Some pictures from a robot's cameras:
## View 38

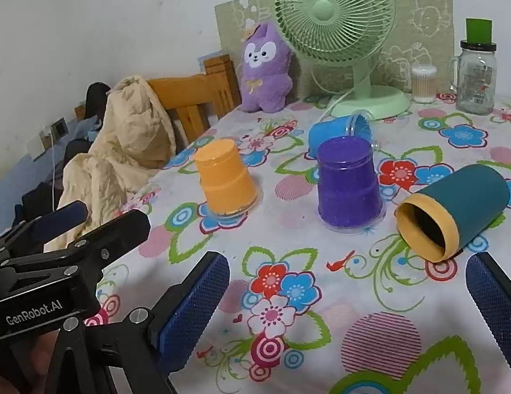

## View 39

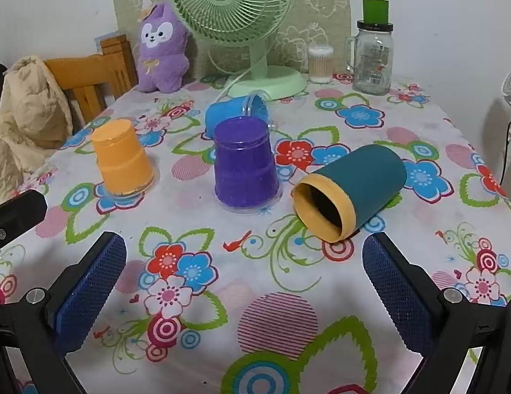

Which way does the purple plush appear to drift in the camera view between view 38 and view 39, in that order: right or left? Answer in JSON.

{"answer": "left"}

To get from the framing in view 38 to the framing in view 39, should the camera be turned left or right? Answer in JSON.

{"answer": "right"}

